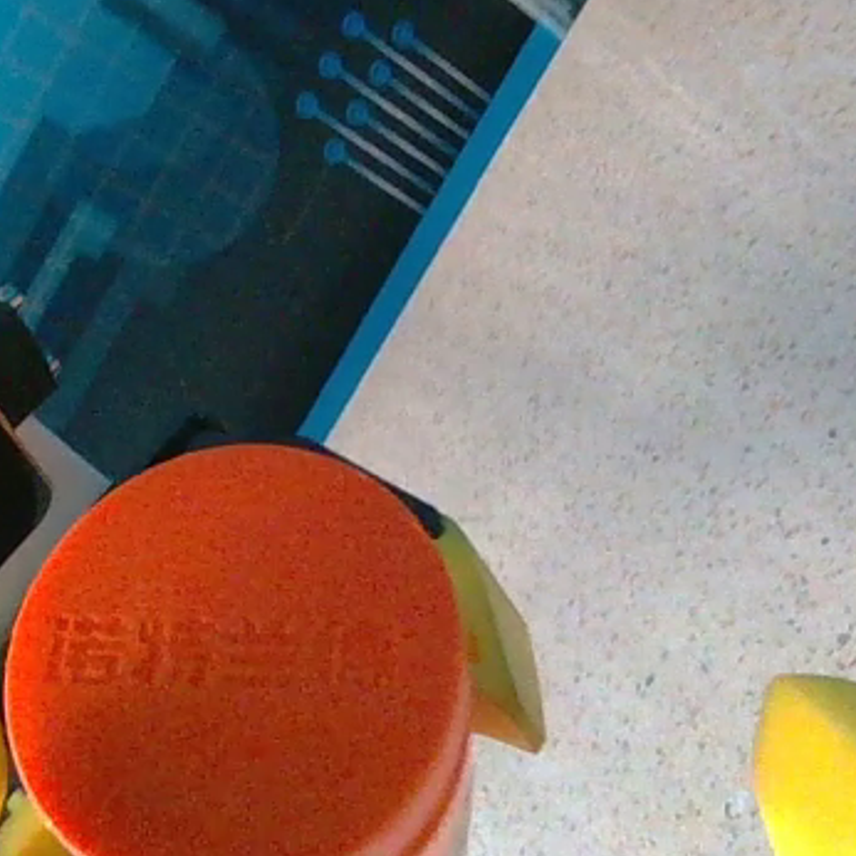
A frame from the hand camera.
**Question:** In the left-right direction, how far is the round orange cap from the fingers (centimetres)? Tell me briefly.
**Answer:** Roughly 1.4 cm left for the round orange cap.

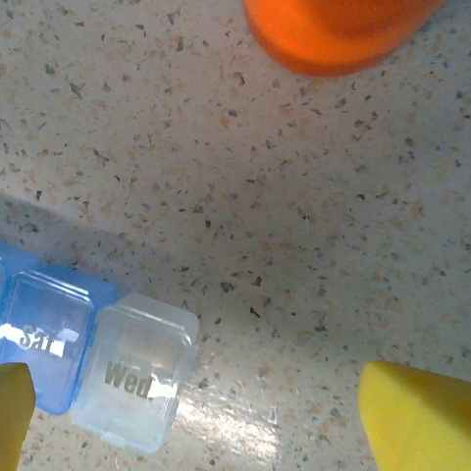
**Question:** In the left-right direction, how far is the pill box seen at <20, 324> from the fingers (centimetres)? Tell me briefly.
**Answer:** Roughly 5.2 cm left for the pill box seen at <20, 324>.

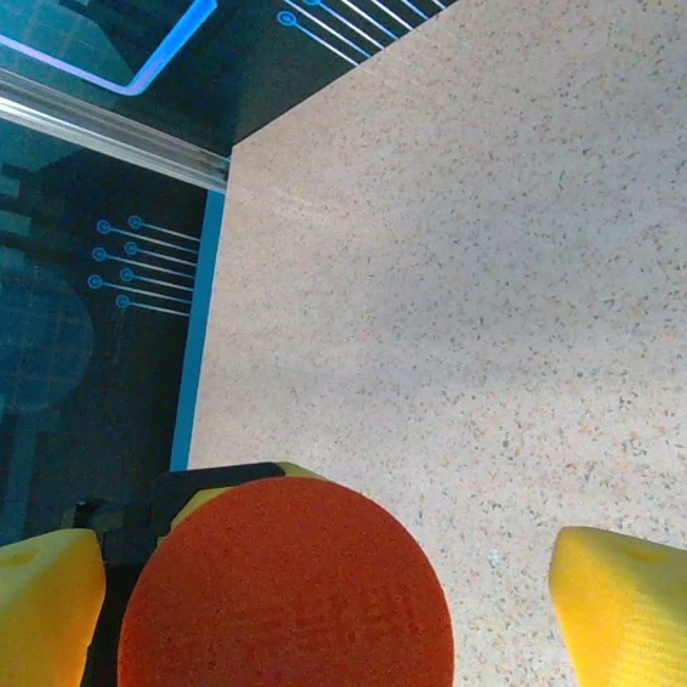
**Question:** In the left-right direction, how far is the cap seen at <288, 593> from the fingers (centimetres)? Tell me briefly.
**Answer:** Roughly 0.6 cm left for the cap seen at <288, 593>.

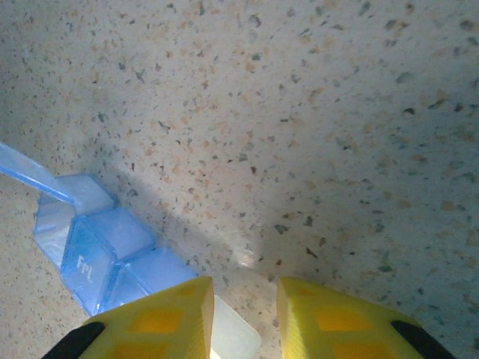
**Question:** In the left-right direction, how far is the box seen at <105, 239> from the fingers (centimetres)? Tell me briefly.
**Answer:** Roughly 5.2 cm left for the box seen at <105, 239>.

